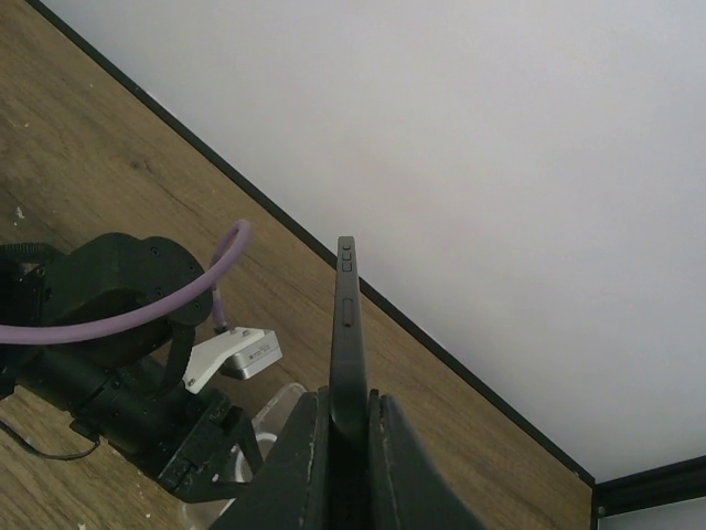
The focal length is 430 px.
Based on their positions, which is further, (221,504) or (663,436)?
(663,436)

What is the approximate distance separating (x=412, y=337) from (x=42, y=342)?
45.5 centimetres

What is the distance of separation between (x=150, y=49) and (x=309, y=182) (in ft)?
0.98

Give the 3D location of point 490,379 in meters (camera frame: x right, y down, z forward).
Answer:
(0.202, 0.166, 0.622)

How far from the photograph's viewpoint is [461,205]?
50.8 cm

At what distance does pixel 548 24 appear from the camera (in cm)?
38.2

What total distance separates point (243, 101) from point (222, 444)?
0.45 metres

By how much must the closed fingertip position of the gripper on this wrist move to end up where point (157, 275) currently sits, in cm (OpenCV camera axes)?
(-10.5, -2.9, 13.3)

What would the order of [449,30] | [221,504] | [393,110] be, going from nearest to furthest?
[221,504]
[449,30]
[393,110]

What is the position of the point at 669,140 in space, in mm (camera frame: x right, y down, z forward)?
(287, -112, 383)

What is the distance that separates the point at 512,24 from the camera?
394 millimetres

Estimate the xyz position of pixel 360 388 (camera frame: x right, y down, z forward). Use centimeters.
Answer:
(0.2, 2.6, 9.2)

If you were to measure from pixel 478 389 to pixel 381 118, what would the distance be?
0.40m

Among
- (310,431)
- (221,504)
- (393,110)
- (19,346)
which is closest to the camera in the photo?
(310,431)

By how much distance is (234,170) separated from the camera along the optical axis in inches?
25.08

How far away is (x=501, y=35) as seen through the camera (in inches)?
15.87

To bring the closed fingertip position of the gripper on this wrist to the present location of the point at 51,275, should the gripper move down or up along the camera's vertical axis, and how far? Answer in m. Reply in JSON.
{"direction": "up", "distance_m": 0.029}

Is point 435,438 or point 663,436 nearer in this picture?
point 435,438

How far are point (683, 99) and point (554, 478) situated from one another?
1.515 feet

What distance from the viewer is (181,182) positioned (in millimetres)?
557

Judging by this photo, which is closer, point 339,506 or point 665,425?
point 339,506

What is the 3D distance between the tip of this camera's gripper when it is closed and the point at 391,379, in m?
0.45

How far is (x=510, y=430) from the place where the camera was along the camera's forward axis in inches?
22.50

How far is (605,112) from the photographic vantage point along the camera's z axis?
0.40 metres

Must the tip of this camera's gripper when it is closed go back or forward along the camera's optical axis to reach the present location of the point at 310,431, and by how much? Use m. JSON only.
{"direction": "back", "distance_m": 0.023}

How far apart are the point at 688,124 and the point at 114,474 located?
1.850ft

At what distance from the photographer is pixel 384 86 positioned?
0.48m
